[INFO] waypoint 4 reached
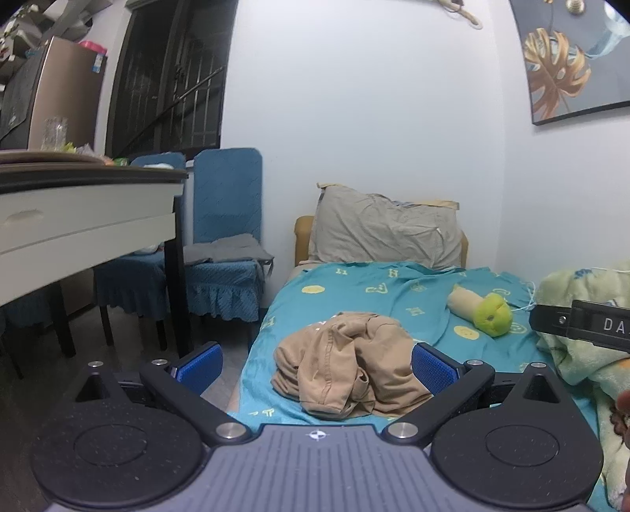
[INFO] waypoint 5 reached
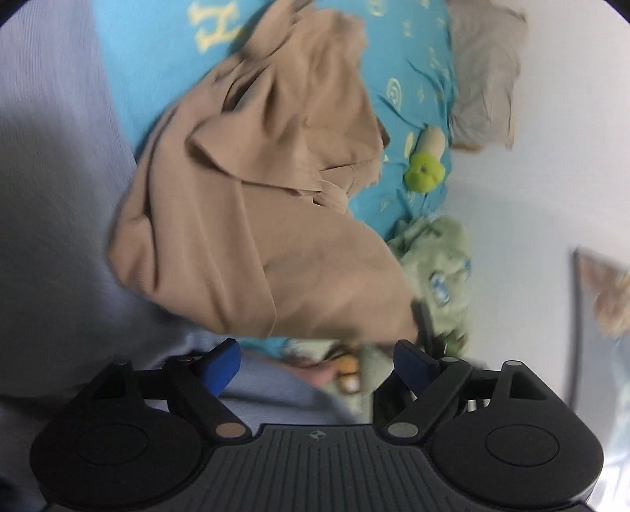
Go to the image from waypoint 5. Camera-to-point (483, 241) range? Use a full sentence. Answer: The camera sees point (483, 241) at a depth of 1262mm.
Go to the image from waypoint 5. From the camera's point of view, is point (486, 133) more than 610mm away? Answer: yep
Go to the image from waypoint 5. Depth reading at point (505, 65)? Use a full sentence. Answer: The range from the camera to point (505, 65) is 773mm.
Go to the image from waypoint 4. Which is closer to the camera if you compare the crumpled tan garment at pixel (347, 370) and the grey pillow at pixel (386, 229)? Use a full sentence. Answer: Of the crumpled tan garment at pixel (347, 370) and the grey pillow at pixel (386, 229), the one in front from the camera's view is the crumpled tan garment.
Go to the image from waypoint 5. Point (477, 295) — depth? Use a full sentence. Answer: The image puts point (477, 295) at a depth of 1101mm.
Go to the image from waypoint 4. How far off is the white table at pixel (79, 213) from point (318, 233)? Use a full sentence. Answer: Going straight from point (318, 233) to the white table at pixel (79, 213) covers 1004mm.
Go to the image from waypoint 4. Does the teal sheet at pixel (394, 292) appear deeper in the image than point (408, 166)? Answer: nope
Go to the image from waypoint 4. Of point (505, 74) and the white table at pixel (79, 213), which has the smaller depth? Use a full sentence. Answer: In the depth comparison of point (505, 74) and the white table at pixel (79, 213), the closer one is the white table at pixel (79, 213).
